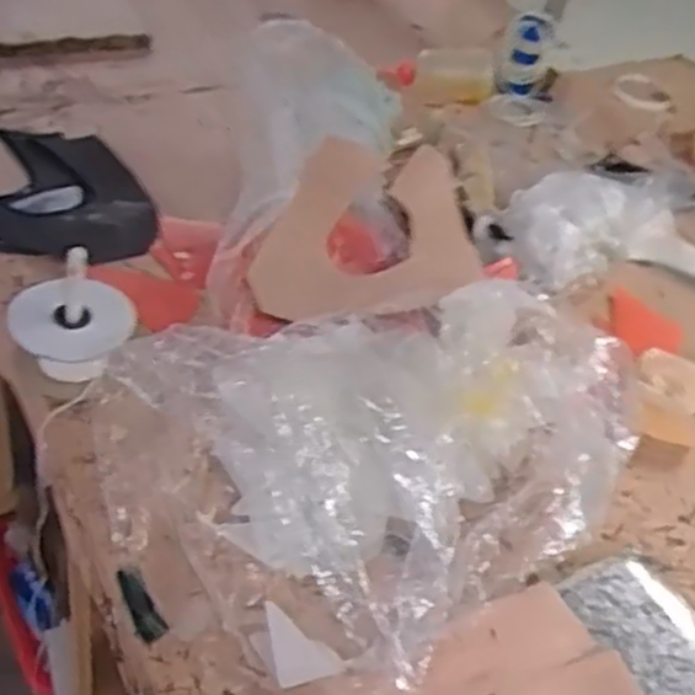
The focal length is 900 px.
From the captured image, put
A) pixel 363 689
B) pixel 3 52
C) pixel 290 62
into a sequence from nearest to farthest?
pixel 363 689, pixel 290 62, pixel 3 52

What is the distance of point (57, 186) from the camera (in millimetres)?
858

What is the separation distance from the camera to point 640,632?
0.590 m

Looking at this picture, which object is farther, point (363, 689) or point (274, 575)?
point (274, 575)

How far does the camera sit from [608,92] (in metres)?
1.136

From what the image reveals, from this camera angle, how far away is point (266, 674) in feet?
1.747

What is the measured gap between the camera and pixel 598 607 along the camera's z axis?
1.970ft

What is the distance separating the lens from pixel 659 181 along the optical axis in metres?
1.001

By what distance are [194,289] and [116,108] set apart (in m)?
0.323

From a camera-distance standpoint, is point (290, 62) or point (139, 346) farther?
point (290, 62)

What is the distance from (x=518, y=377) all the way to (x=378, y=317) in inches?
5.34

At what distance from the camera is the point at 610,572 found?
2.037 ft

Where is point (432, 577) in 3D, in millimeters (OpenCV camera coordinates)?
(49, 133, 516)

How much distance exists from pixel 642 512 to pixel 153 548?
1.223ft

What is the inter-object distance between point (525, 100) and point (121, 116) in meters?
0.505

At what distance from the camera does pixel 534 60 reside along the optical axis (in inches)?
44.26

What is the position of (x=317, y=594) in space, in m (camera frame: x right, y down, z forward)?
(-0.020, 0.165, 0.591)

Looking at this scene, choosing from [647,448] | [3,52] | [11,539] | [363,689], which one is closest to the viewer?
[363,689]

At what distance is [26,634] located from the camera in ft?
3.529

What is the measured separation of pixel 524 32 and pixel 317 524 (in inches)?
32.00

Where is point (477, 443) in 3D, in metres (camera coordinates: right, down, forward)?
(0.094, 0.069, 0.650)

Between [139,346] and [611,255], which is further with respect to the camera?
[611,255]

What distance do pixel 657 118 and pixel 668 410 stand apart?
0.512 m
